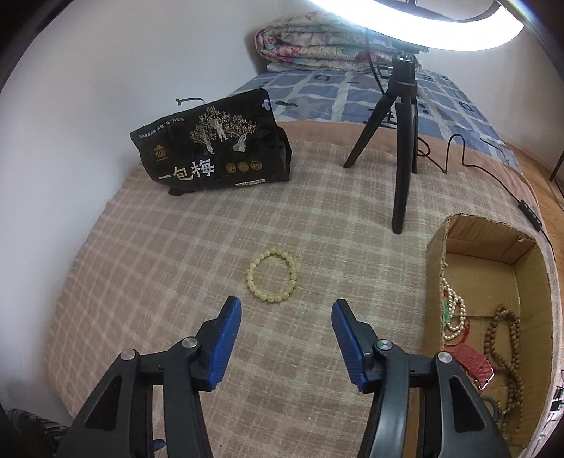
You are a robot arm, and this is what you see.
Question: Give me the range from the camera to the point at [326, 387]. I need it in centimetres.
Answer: 16.6 cm

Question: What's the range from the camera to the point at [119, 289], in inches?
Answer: 10.3 in

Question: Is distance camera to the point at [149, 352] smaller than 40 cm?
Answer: yes

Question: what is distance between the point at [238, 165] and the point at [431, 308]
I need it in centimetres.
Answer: 29.1 cm

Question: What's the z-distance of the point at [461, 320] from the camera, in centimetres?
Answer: 15.7 cm

